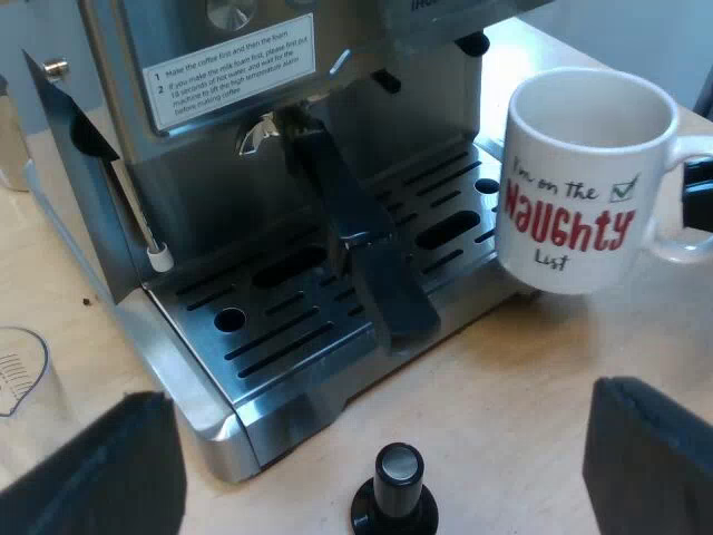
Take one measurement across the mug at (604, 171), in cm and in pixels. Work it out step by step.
Physical size ≈ 12.4 cm
Edges: (604, 69), (604, 285)
Size in pixels = 285 − 69 = 216 px
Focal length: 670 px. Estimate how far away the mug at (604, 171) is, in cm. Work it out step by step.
Distance = focal length × physical size / size in pixels = 670 × 12.4 / 216 = 38.5 cm
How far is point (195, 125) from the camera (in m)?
0.249
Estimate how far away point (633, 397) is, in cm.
10.5
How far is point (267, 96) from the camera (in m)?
0.262
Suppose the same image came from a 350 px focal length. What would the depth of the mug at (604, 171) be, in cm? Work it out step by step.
Distance = focal length × physical size / size in pixels = 350 × 12.4 / 216 = 20.1 cm
